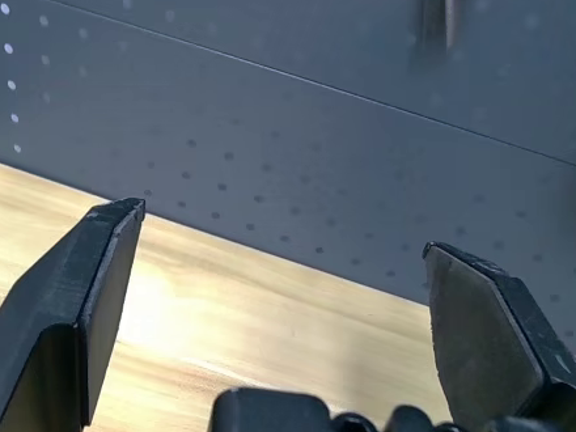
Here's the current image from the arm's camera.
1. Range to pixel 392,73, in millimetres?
Around 262 mm.
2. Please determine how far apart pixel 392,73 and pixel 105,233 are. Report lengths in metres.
Around 0.200 m.
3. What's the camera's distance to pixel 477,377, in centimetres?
Around 10.0 cm.
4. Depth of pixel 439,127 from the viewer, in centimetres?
Around 27.6 cm.
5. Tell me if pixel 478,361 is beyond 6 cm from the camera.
Yes.
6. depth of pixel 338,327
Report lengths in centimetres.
Around 29.6 cm.
